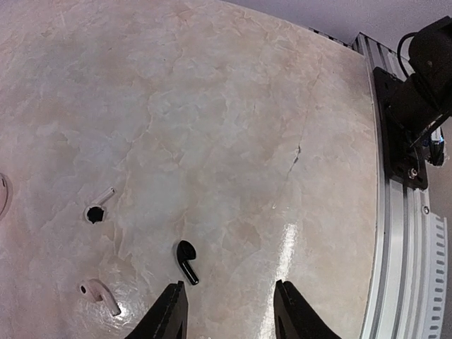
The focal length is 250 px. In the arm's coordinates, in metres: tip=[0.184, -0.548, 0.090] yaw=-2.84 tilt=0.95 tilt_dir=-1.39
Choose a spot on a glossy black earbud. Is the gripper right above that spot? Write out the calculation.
Glossy black earbud: at (185, 263)
Where the gripper would land: (211, 292)
Offset right in the picture ≈ -0.019 m
Offset up in the picture ≈ 0.020 m
Picture right, in the arm's axes = (cos(yaw), sin(yaw)) = (cos(-2.84), sin(-2.84)) = (-0.955, -0.297)
Picture up, in the arm's axes = (-sin(yaw), cos(yaw)) = (0.297, -0.955)
Move = offset right × picture right + offset up × picture up = -0.019 × (-0.955, -0.297) + 0.020 × (0.297, -0.955) = (0.024, -0.013) m
New position = tip + move = (0.184, -0.548) + (0.024, -0.013) = (0.208, -0.561) m
Distance to move = √(0.024² + (-0.013)²) = 0.027 m
Lined up (within 0.02 m)? 0.027 ≥ 0.02, so no
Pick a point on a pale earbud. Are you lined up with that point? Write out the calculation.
Pale earbud: at (99, 295)
Where the gripper would land: (211, 292)
Offset right in the picture ≈ -0.081 m
Offset up in the picture ≈ -0.009 m
Picture right, in the arm's axes = (cos(yaw), sin(yaw)) = (cos(-2.84), sin(-2.84)) = (-0.955, -0.297)
Picture up, in the arm's axes = (-sin(yaw), cos(yaw)) = (0.297, -0.955)
Move = offset right × picture right + offset up × picture up = -0.081 × (-0.955, -0.297) + (-0.009) × (0.297, -0.955) = (0.075, 0.033) m
New position = tip + move = (0.184, -0.548) + (0.075, 0.033) = (0.259, -0.515) m
Distance to move = √(0.075² + 0.033²) = 0.082 m
Lined up (within 0.02 m)? 0.082 ≥ 0.02, so no
